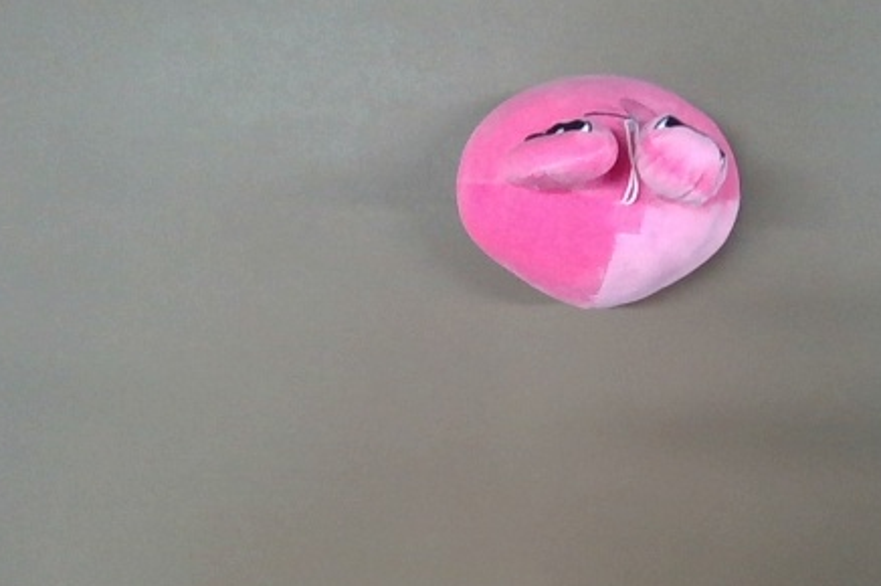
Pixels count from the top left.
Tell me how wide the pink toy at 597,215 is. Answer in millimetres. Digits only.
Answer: 167
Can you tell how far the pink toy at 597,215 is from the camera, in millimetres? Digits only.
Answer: 449
